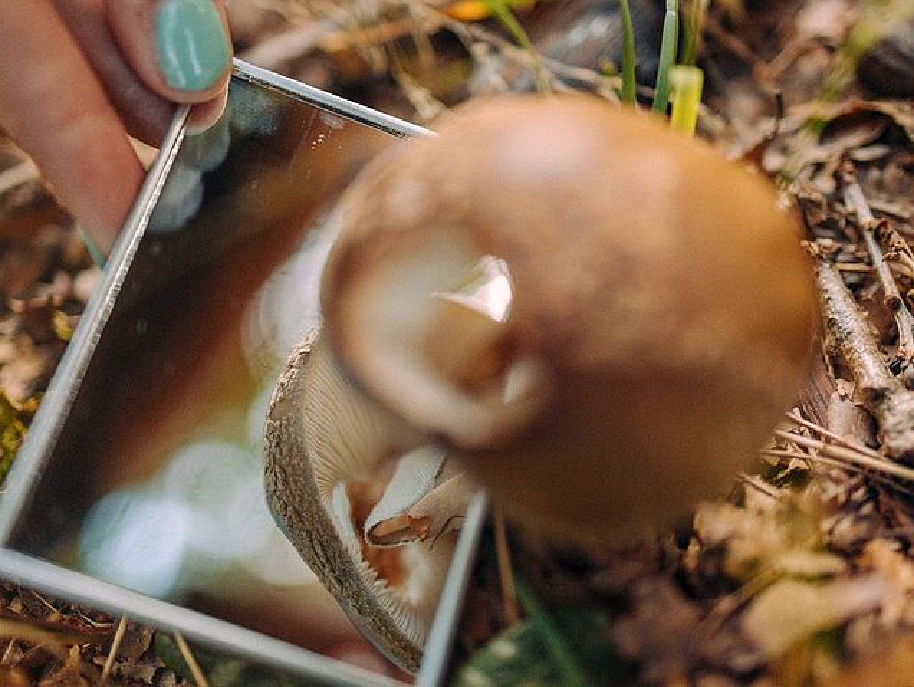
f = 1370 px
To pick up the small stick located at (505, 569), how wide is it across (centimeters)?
0.2
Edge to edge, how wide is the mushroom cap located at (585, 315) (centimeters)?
6.8
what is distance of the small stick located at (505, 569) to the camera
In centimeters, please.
21.3
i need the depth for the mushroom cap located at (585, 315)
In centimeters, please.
18.5
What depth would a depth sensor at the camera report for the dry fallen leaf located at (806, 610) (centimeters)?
20.8
